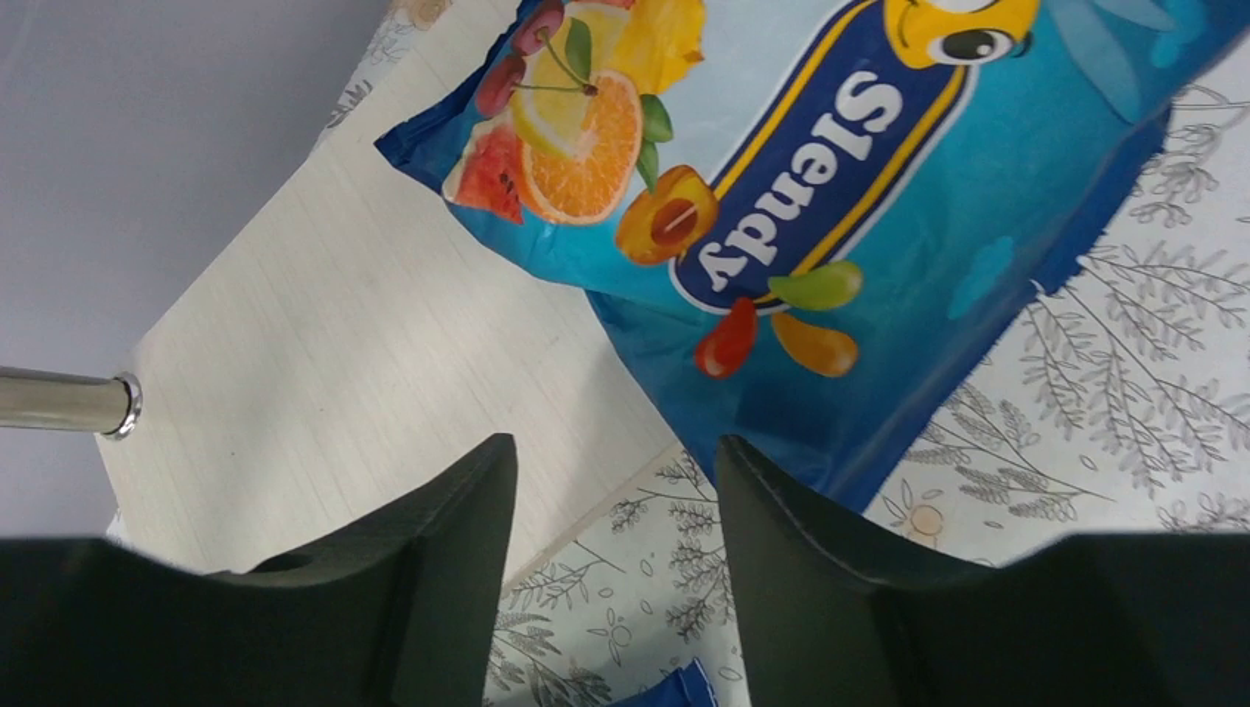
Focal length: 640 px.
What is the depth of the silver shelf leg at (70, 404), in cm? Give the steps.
True size: about 2.4 cm
Endpoints: (69, 430), (72, 374)
Size in pixels = sqrt((72 - 69)^2 + (430 - 374)^2) = 56 px
Distance from the camera = focal length * true size / size in pixels = 640 * 2.4 / 56 = 27.4 cm
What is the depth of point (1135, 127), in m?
0.137
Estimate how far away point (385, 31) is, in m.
0.358
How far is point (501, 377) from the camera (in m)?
0.219
